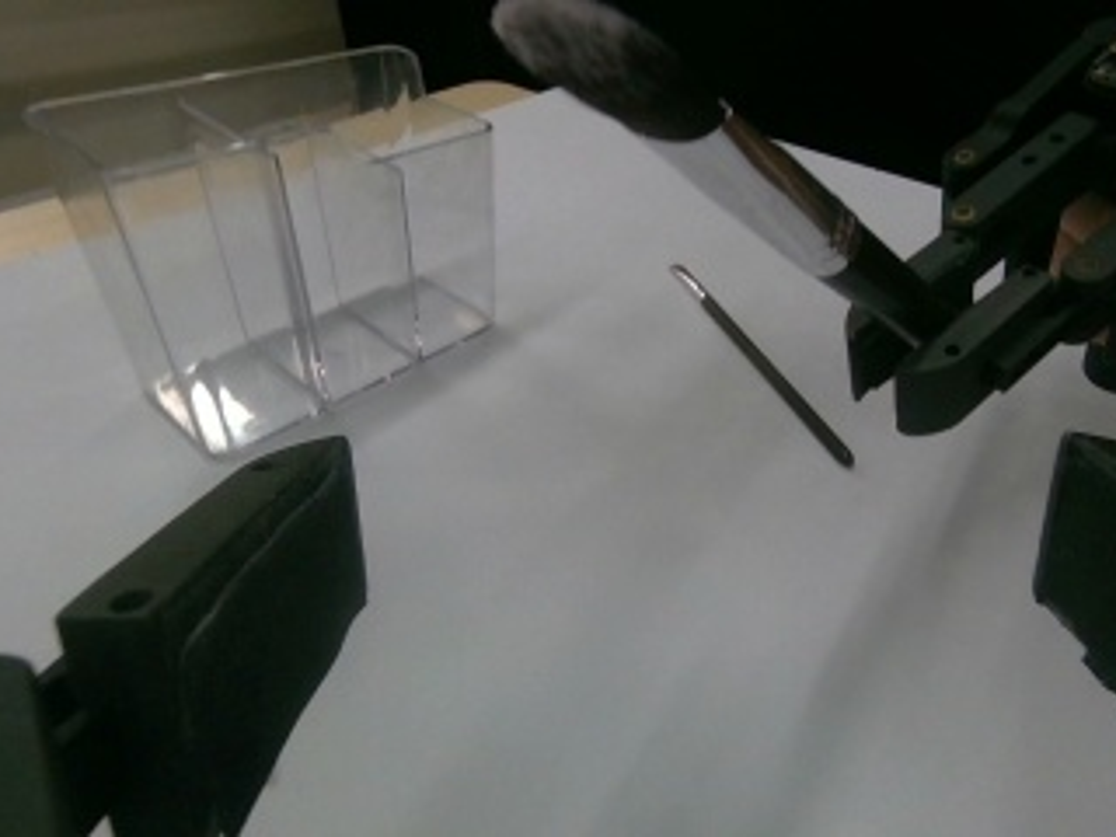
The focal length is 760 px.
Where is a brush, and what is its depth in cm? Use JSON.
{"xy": [573, 40], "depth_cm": 7.8}
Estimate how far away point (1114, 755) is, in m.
0.20
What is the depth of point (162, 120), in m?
0.24
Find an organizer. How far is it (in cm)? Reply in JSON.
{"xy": [273, 186], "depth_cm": 21.8}
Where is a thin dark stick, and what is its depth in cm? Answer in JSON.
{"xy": [793, 395], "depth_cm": 30.0}
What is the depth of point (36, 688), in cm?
5.7
